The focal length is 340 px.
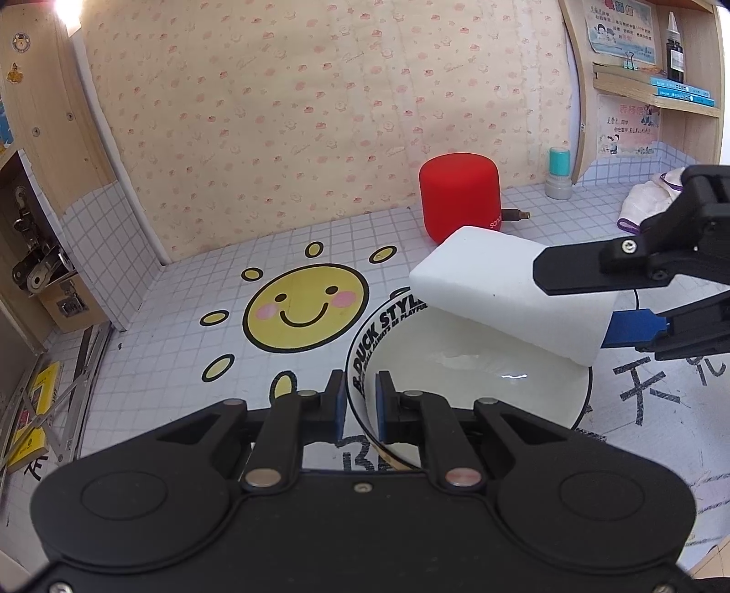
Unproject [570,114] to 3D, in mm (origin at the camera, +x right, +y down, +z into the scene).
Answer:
(275, -244, 336)

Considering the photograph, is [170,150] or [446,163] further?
[170,150]

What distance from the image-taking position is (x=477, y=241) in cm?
17.1

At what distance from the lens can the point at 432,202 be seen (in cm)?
29.7

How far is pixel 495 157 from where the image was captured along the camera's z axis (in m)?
0.382

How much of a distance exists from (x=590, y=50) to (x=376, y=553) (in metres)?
0.493

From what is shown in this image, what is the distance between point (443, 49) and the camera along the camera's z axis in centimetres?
29.0

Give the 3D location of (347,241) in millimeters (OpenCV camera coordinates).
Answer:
(-17, -65, 377)

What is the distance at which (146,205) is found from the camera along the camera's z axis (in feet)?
1.244

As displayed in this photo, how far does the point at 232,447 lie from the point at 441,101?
385mm

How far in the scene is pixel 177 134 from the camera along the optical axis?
0.325m

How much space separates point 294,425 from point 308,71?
354mm

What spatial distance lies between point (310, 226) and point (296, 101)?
0.528 ft

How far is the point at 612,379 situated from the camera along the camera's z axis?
0.177 meters

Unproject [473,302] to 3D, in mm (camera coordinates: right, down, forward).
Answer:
(51, 1, 150)

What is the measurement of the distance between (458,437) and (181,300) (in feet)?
1.192

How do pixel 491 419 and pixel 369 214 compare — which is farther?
pixel 369 214

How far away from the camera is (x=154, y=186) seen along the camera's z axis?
14.30 inches

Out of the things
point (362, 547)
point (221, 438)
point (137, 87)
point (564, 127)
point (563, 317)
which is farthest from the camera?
point (564, 127)

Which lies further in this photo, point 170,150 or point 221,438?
point 170,150

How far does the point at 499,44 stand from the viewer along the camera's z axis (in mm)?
282

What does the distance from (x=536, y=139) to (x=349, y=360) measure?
39.1 centimetres

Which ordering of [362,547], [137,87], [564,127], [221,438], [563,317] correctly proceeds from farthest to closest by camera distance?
1. [564,127]
2. [137,87]
3. [563,317]
4. [221,438]
5. [362,547]
